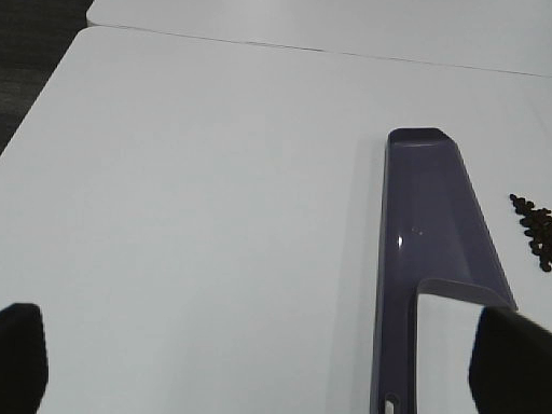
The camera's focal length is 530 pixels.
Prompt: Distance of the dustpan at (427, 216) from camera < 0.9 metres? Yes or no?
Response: yes

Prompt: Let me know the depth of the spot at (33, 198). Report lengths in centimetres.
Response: That's 47.2 centimetres.

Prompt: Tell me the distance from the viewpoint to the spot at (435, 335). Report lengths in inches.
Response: I'd estimate 16.5 inches.

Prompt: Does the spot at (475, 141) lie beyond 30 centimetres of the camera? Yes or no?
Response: yes

